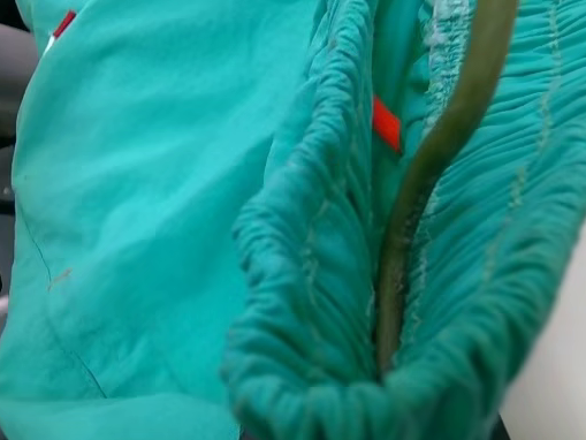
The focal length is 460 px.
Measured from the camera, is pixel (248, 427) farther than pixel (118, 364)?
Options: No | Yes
No
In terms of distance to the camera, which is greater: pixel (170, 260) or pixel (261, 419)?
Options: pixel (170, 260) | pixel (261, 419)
pixel (170, 260)
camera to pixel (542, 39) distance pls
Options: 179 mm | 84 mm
84 mm
